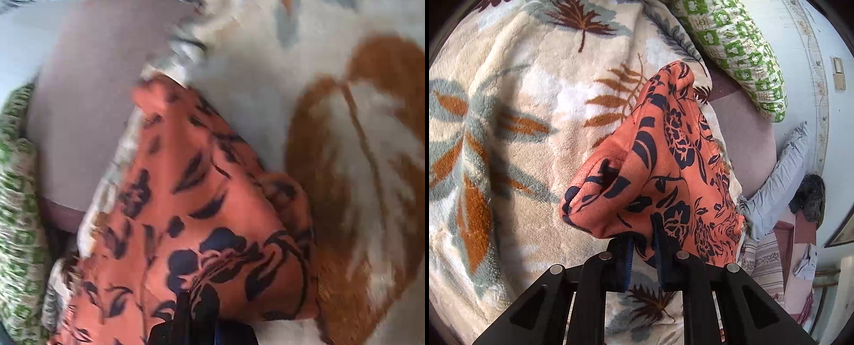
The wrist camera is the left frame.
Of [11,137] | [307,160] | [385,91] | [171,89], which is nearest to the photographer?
[385,91]

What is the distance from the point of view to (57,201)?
0.490 metres

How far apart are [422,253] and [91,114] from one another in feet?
1.552

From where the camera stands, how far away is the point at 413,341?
6.6 cm

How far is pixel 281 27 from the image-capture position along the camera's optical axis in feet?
0.654

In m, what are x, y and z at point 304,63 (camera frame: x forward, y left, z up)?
(0.171, -0.062, 0.077)

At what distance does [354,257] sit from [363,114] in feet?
0.238

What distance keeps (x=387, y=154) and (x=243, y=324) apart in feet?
0.326

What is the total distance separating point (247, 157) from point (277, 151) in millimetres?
24

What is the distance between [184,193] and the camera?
0.480 ft

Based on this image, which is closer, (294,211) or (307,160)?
(294,211)

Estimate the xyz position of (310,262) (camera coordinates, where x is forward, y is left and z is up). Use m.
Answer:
(0.111, -0.044, -0.038)

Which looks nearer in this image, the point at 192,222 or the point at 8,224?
the point at 192,222

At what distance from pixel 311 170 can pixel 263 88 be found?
0.082 m

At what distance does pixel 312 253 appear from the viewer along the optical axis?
11.6 centimetres

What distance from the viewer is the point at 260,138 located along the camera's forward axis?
18.3cm

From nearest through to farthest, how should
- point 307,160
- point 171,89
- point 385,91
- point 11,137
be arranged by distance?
point 385,91 < point 307,160 < point 171,89 < point 11,137

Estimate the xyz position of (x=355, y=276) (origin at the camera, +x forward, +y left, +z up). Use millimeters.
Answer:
(102, -63, -42)

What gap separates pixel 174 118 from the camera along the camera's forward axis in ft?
0.584

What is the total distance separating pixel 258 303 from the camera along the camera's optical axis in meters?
0.097

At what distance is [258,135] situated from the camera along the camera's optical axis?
0.185m

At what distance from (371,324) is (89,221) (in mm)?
454
